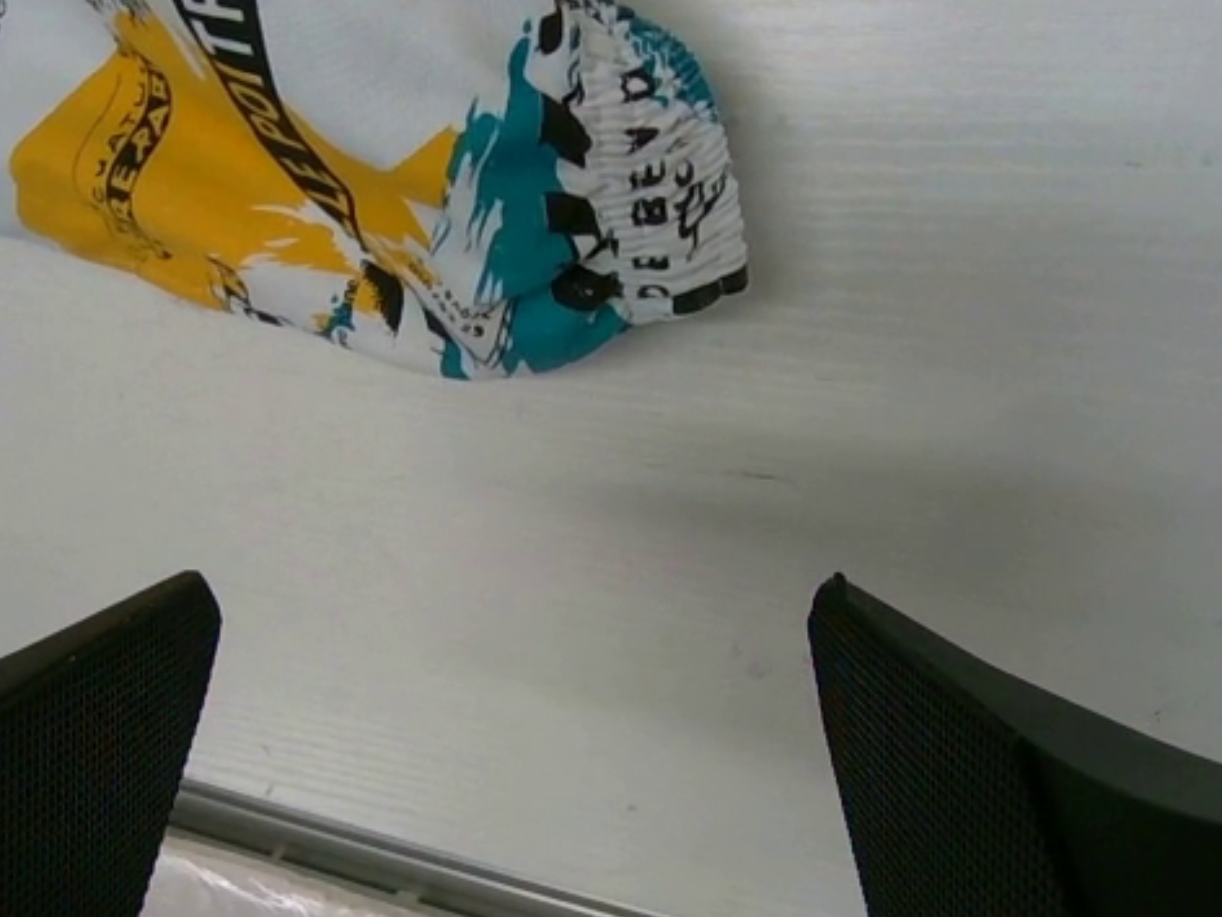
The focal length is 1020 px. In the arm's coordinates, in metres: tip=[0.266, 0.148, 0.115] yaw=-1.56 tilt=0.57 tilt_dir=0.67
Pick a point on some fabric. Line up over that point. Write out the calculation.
Fabric: at (267, 79)
Where the gripper would land: (693, 374)
Offset right in the picture ≈ -0.059 m
Offset up in the picture ≈ 0.067 m
Picture right, in the arm's axes = (cos(yaw), sin(yaw)) = (cos(-1.56), sin(-1.56)) = (0.011, -1.000)
Picture up, in the arm's axes = (-sin(yaw), cos(yaw)) = (1.000, 0.011)
Move = offset right × picture right + offset up × picture up = -0.059 × (0.011, -1.000) + 0.067 × (1.000, 0.011) = (0.066, 0.060) m
Goal = tip + move = (0.266, 0.148) + (0.066, 0.060) = (0.332, 0.208) m
Distance to move = √(0.066² + 0.060²) = 0.089 m
Already lined up (within 0.02 m)? 0.089 ≥ 0.02, so no
